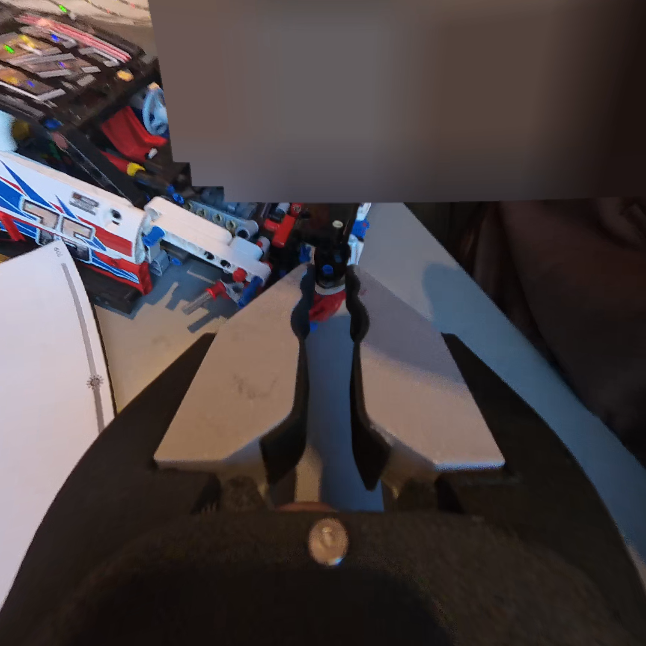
Does the red-white-blue brick racing car at <54, 218> lie beyond 10 cm of the camera? Return a boolean.

true

I'd like to know the distance between pixel <7, 373> and the red-white-blue brick racing car at <54, 218>. Give it in centimetres. Use a full sentence.

The estimated distance from the red-white-blue brick racing car at <54, 218> to pixel <7, 373> is 7.0 cm.

Report the point-to-point distance between pixel <619, 495> and pixel <239, 474>. Give it in centimetres. Use a full sentence.

The vector from pixel <619, 495> to pixel <239, 474> has a length of 23.0 cm.

Is it the case that pixel <87, 160> is closer to the camera than pixel <496, 542>? Return a boolean.

false

Quick one: depth of pixel <239, 474>? Give it in centimetres. Use a full sentence.

From the lens, pixel <239, 474> is about 6.7 cm away.

I need to know: is pixel <343, 454> over 11 cm from the camera? Return a boolean.

true

